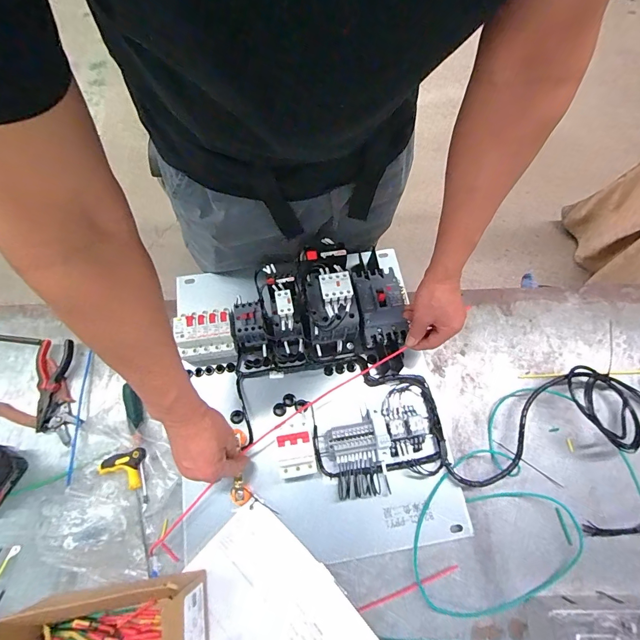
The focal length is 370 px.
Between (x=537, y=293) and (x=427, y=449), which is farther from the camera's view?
(x=537, y=293)

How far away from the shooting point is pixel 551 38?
0.29 metres

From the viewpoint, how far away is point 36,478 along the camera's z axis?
0.58m

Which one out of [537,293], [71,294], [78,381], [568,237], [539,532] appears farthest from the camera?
[568,237]

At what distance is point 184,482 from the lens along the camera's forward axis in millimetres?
566

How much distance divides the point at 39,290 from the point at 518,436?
2.159 ft

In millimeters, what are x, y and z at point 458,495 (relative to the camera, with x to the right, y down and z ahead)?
(214, 271, 570)

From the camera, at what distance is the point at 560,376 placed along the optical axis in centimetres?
62.8

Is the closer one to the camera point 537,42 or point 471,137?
point 537,42

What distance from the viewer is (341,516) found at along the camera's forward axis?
1.815ft

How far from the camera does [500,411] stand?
63.6cm

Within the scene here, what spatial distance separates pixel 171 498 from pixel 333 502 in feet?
0.80

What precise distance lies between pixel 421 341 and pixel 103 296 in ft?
1.46

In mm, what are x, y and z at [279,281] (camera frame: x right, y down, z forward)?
(-64, -61, 588)

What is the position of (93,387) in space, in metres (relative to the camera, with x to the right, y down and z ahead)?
(-0.388, 0.115, 0.631)

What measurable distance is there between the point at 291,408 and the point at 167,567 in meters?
0.29

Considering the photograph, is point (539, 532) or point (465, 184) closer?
point (465, 184)

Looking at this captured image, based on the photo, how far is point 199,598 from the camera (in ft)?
1.58

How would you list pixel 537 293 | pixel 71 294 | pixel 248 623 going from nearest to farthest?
pixel 71 294, pixel 248 623, pixel 537 293

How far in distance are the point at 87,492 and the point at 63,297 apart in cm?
40.9

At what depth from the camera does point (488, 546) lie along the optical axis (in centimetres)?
55.7

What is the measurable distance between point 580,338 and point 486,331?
17.1 centimetres

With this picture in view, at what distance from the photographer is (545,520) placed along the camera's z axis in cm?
57.2
